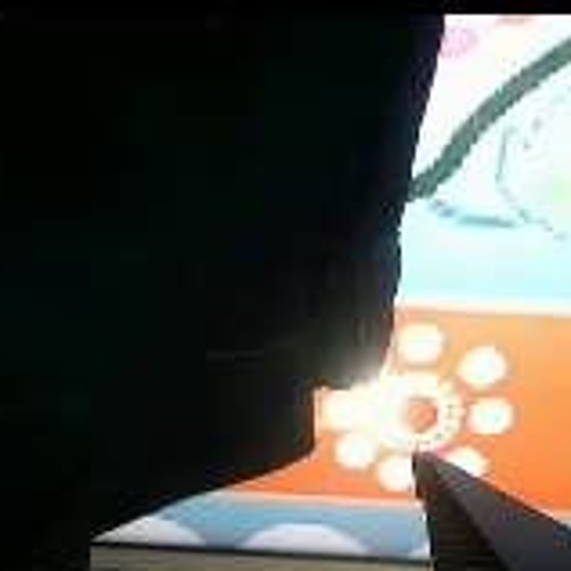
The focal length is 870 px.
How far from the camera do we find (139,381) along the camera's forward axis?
0.205 meters

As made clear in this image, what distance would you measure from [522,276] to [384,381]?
0.053 m

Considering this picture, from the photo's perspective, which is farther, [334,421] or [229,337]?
[334,421]

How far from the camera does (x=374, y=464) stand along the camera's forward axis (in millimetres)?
291

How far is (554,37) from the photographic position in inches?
9.61

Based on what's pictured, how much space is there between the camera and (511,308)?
270 mm

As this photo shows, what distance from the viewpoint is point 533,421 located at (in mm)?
282

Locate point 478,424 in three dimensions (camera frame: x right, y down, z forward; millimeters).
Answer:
(63, 45, 283)

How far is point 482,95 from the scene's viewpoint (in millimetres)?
250

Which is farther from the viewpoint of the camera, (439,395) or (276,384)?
(439,395)

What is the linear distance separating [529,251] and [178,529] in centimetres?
15.3

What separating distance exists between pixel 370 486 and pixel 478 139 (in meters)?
0.120

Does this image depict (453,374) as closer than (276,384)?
No

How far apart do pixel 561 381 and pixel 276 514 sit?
0.105 meters

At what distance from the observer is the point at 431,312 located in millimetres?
272

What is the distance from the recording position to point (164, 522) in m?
0.304

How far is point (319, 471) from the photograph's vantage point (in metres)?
0.293

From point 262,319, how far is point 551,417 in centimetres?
12.2

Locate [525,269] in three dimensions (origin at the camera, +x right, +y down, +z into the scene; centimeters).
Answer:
(7.2, -0.5, 26.6)

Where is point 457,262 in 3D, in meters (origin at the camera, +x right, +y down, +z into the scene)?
(0.052, -0.007, 0.266)
